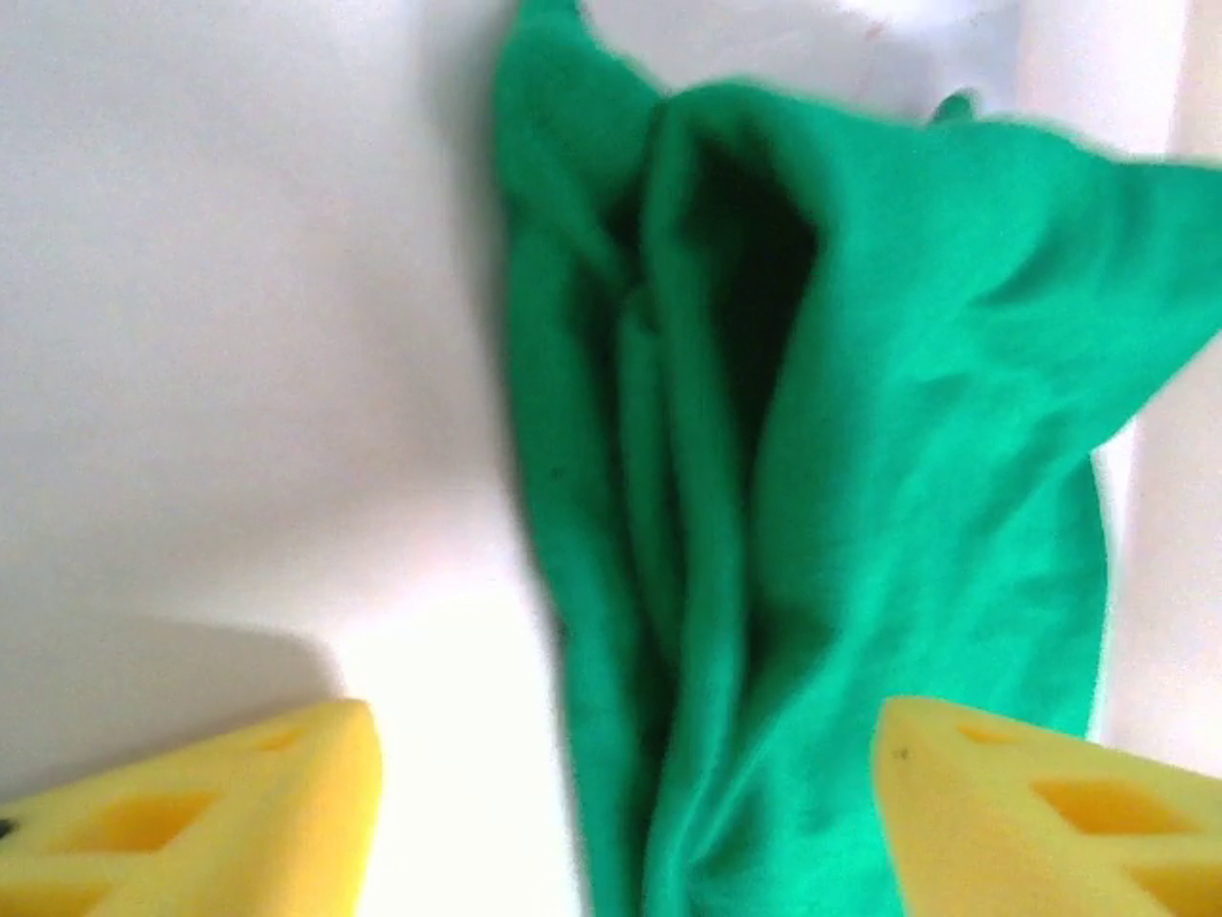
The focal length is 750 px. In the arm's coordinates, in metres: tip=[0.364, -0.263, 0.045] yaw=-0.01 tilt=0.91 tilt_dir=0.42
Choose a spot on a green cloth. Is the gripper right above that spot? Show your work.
Green cloth: at (829, 348)
Spot straight below the gripper: (485, 680)
Error right in the image ~ 0.021 m
Error up in the image ~ 0.048 m
Image right, in the arm's axes = (cos(yaw), sin(yaw)) = (cos(-0.01), sin(-0.01)) = (1.000, -0.010)
Image up, in the arm's axes = (-sin(yaw), cos(yaw)) = (0.010, 1.000)
Move = error right * image right + error up * image up = 0.021 * (1.000, -0.010) + 0.048 * (0.010, 1.000) = (0.021, 0.048) m
Goal = tip + move = (0.364, -0.263) + (0.021, 0.048) = (0.385, -0.215) m
Length of the move = sqrt(0.021**2 + 0.048**2) = 0.052 m
Lined up (within 0.02 m)? 0.052 >= 0.02, so no
